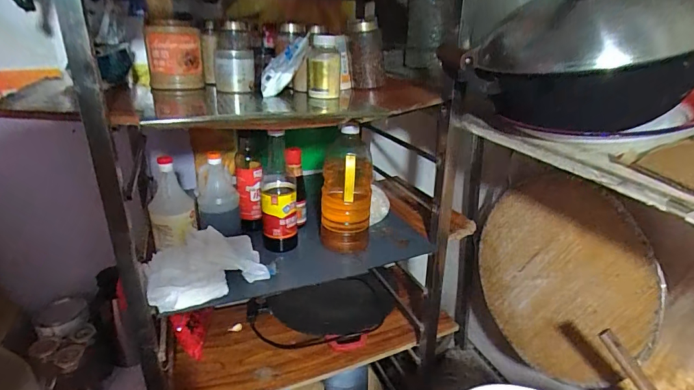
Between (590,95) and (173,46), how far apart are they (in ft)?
2.60

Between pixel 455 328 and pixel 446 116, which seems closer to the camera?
pixel 446 116

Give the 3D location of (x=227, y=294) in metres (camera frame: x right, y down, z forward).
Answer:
(-0.222, 0.184, 0.750)

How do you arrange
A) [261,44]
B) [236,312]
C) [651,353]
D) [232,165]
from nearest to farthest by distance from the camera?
1. [651,353]
2. [232,165]
3. [261,44]
4. [236,312]

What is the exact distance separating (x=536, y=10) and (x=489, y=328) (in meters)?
1.05

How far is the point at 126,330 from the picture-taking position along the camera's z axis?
3.470ft

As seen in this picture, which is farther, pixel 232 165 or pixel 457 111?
pixel 232 165

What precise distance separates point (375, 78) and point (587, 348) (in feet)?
2.37

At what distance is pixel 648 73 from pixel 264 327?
101.2cm

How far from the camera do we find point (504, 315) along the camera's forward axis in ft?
3.30

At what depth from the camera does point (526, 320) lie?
3.096 feet

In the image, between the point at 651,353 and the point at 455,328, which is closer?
the point at 651,353

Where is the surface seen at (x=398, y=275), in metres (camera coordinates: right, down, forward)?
(0.159, 0.250, 1.257)

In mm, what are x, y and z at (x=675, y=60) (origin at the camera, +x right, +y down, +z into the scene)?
(393, -161, 483)

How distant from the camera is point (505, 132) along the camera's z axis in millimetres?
709

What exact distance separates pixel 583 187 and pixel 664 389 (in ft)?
1.25

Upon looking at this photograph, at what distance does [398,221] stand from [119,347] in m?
0.81

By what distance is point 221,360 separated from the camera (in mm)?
1030

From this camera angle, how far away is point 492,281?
3.415 ft

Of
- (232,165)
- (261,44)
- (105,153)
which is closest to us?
(105,153)

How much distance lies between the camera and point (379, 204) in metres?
1.03

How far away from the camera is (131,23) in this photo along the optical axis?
37.42 inches

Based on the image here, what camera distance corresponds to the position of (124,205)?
2.157 feet
